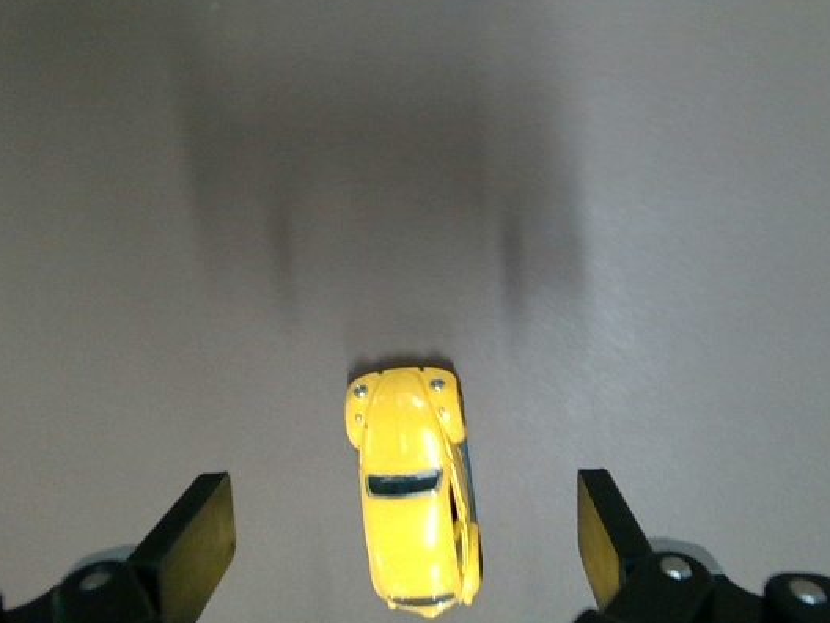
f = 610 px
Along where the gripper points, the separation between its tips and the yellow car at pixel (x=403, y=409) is 0.057m.
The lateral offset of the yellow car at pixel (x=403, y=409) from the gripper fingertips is 0.005m left.
